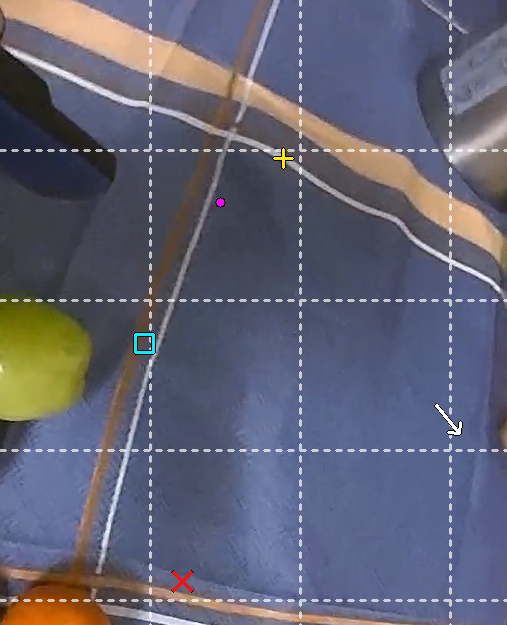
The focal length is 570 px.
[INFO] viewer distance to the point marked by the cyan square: 20.4 centimeters
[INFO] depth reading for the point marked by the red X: 18.3 centimeters
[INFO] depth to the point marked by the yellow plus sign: 25.9 centimeters
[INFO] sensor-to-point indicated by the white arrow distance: 26.4 centimeters
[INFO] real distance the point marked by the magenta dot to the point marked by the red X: 15.0 centimeters
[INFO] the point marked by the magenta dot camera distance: 23.7 centimeters
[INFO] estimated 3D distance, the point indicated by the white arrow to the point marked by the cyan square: 16.1 centimeters
